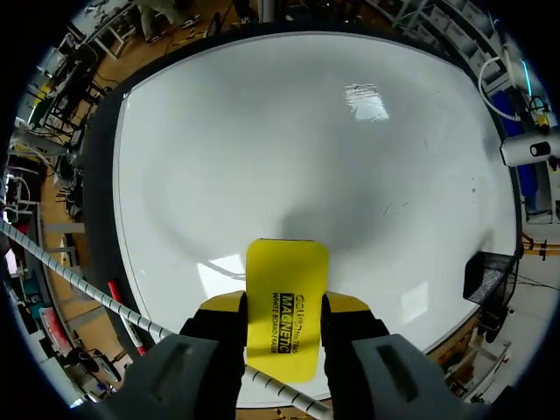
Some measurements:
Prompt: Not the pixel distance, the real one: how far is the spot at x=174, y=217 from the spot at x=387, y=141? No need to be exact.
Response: 267 mm

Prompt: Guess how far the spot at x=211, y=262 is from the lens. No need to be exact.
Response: It's roughly 181 mm from the lens.

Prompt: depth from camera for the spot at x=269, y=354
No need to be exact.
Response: It's about 87 mm away.

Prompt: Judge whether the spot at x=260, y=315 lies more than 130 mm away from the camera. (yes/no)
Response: no

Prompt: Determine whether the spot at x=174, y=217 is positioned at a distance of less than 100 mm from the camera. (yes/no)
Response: no

